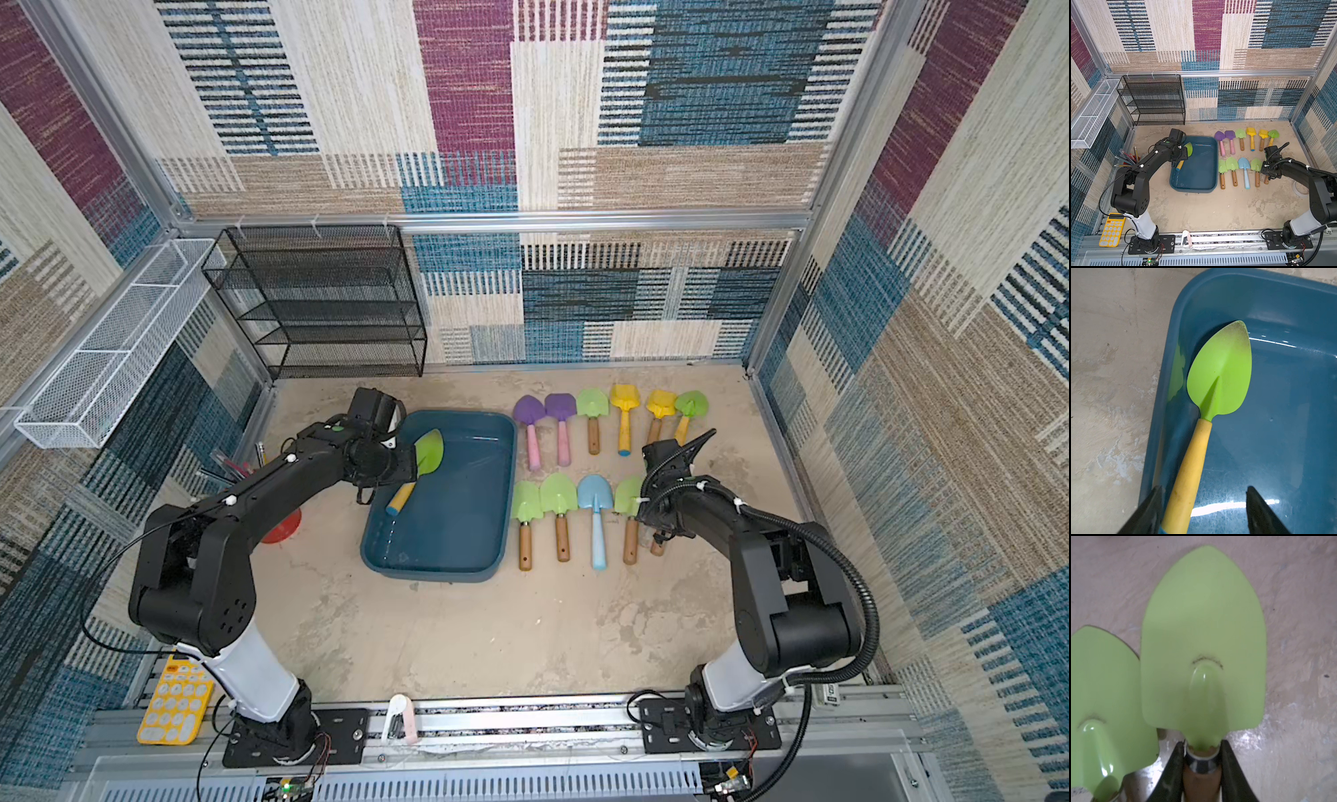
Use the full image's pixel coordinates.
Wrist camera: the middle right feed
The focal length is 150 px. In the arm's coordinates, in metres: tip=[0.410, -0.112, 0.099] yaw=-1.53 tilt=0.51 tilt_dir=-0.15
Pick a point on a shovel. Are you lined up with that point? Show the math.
Shovel: at (1219, 371)
Spot straight below the gripper: (1200, 452)
Gap right in the picture ~ 0.021 m
Gap up in the picture ~ 0.079 m
Picture right, in the arm's axes = (cos(yaw), sin(yaw)) = (cos(-1.53), sin(-1.53)) = (0.041, -0.999)
Picture up, in the arm's axes = (-sin(yaw), cos(yaw)) = (0.999, 0.041)
Move = gap right * picture right + gap up * picture up = 0.021 * (0.041, -0.999) + 0.079 * (0.999, 0.041) = (0.080, -0.018) m
Target = tip + move = (0.410, -0.112) + (0.080, -0.018) = (0.490, -0.130) m
Length of the move = sqrt(0.080**2 + (-0.018)**2) = 0.082 m
Lined up (within 0.02 m)? 0.082 >= 0.02, so no
